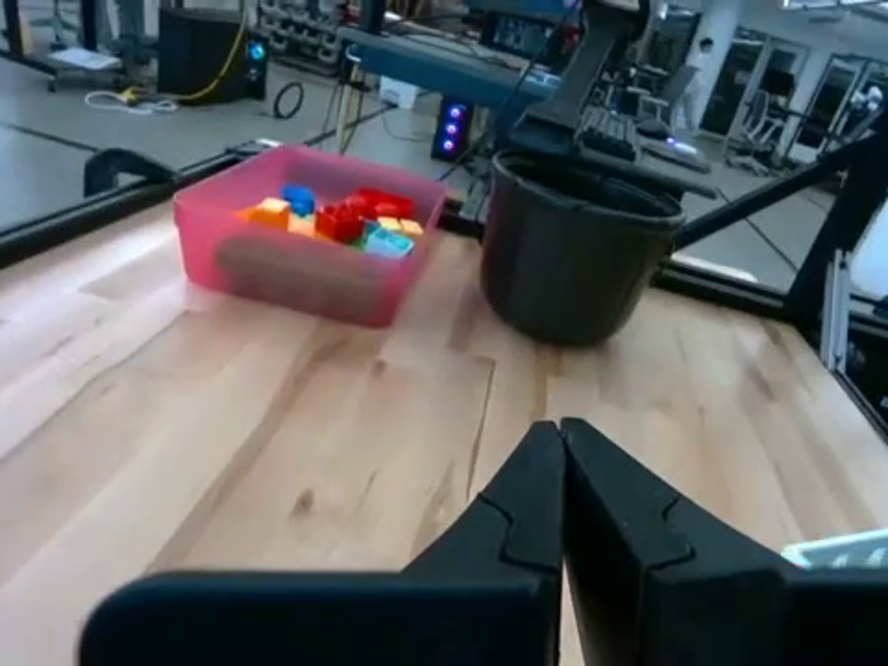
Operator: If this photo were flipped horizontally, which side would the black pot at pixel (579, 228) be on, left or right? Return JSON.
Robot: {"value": "left"}
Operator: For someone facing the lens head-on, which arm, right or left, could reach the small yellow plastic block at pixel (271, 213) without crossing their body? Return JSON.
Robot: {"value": "right"}
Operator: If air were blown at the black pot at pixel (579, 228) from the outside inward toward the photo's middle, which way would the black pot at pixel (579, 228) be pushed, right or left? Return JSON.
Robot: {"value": "left"}
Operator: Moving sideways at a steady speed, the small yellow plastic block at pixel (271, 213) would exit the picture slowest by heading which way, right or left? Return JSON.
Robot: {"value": "right"}
